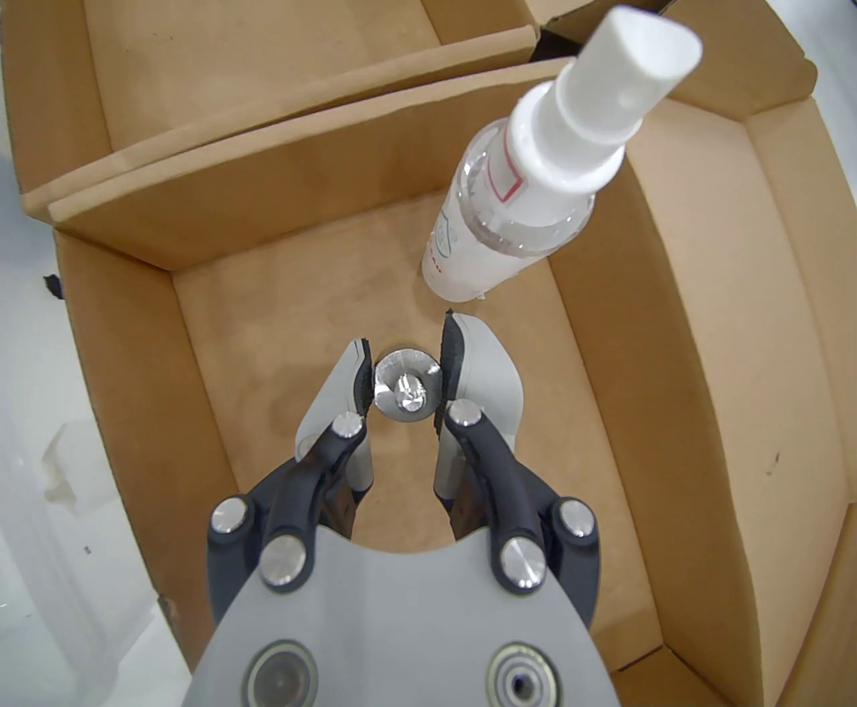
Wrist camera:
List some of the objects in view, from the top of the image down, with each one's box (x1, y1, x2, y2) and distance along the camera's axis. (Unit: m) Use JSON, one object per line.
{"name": "brown cardboard box", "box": [46, 0, 857, 704], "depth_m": 0.125}
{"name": "brown cardboard box", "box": [2, 0, 536, 219], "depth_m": 0.166}
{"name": "white spray bottle", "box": [422, 6, 702, 302], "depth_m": 0.069}

